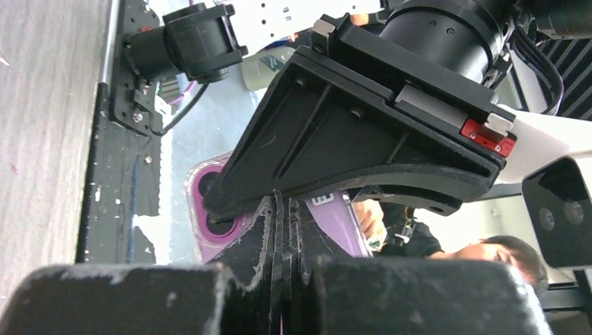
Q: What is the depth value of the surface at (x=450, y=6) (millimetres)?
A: I'd estimate 158 mm.
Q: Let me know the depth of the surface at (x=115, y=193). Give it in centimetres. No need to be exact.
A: Maybe 39 cm.
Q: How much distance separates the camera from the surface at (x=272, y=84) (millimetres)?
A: It's about 158 mm away.
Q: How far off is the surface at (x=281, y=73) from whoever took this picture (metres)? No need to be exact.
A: Its depth is about 0.16 m.
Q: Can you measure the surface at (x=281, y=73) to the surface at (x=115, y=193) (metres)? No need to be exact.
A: Looks like 0.31 m.
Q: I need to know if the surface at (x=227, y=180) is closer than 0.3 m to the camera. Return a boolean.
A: True
